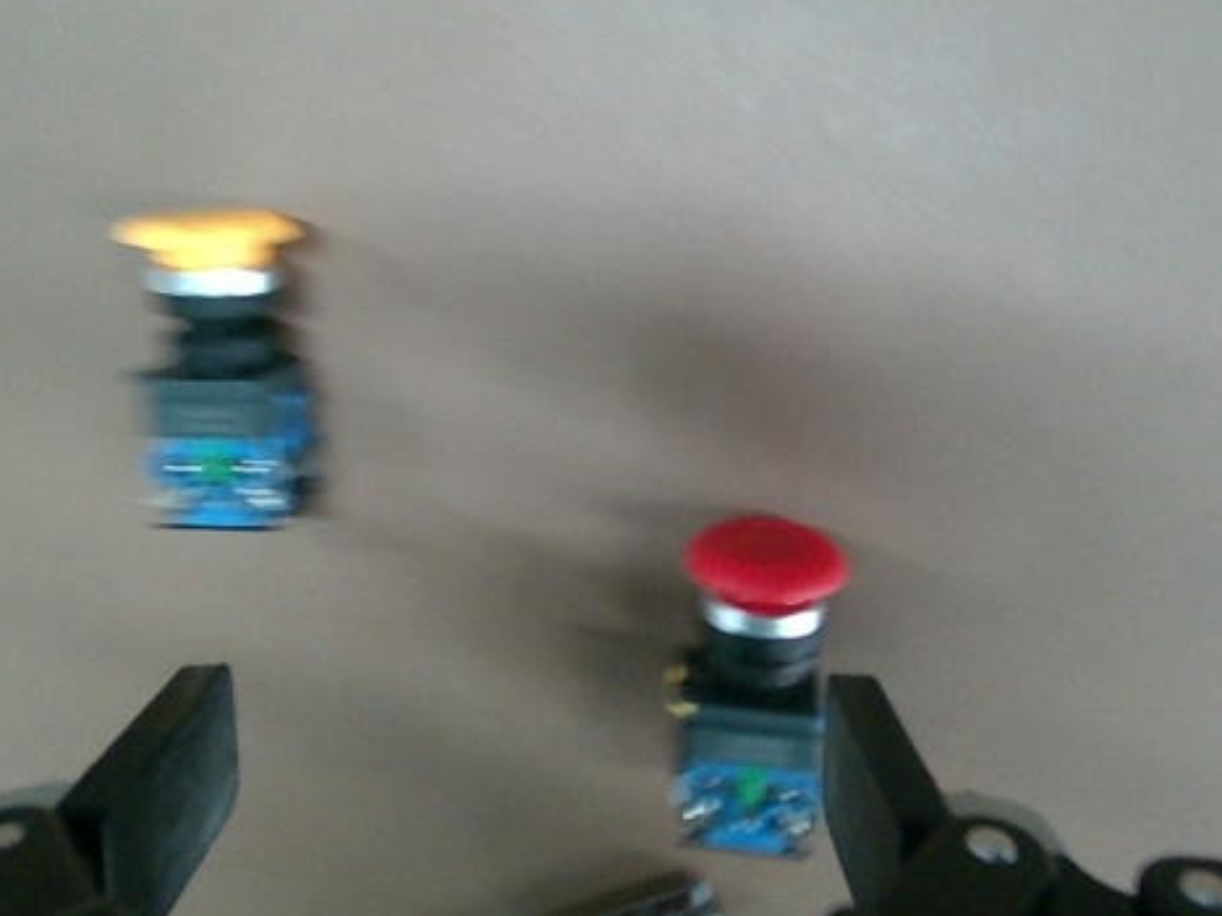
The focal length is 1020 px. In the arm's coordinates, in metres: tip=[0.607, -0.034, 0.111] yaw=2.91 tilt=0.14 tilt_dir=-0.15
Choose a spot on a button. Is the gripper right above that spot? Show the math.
Button: at (762, 681)
Spot straight below the gripper: (617, 504)
Gap right in the image: about 0.038 m
Gap up in the image: about -0.036 m
Image right, in the arm's axes = (cos(yaw), sin(yaw)) = (cos(2.91), sin(2.91)) = (-0.973, 0.230)
Image up, in the arm's axes = (-sin(yaw), cos(yaw)) = (-0.230, -0.973)
Move = gap right * image right + gap up * image up = 0.038 * (-0.973, 0.230) + (-0.036) * (-0.230, -0.973) = (-0.029, 0.044) m
Goal = tip + move = (0.607, -0.034) + (-0.029, 0.044) = (0.578, 0.010) m
Length of the move = sqrt((-0.029)^2 + 0.044^2) = 0.053 m
Lined up (within 0.02 m)? 0.053 >= 0.02, so no
